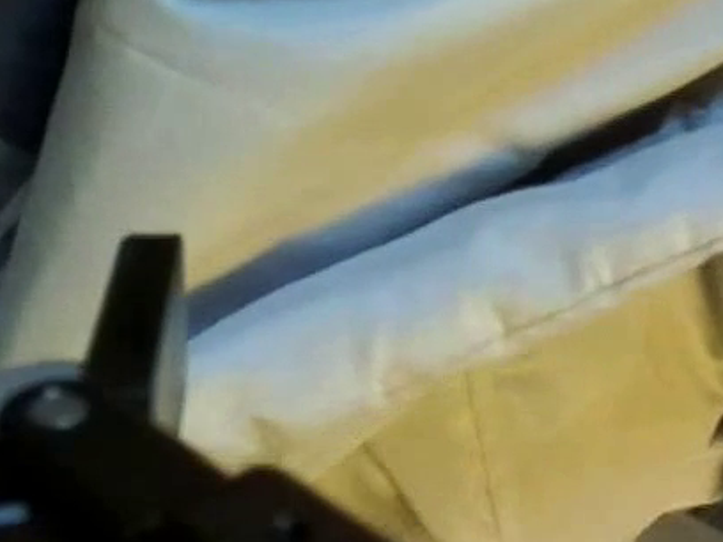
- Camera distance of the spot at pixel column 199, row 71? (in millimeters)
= 248
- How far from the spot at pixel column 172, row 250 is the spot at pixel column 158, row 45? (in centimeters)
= 10.6
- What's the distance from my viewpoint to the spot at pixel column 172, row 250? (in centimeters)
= 15.0
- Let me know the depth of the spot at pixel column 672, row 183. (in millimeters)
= 277
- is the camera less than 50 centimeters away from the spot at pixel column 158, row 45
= Yes
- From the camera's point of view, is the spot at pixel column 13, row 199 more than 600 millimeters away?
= No
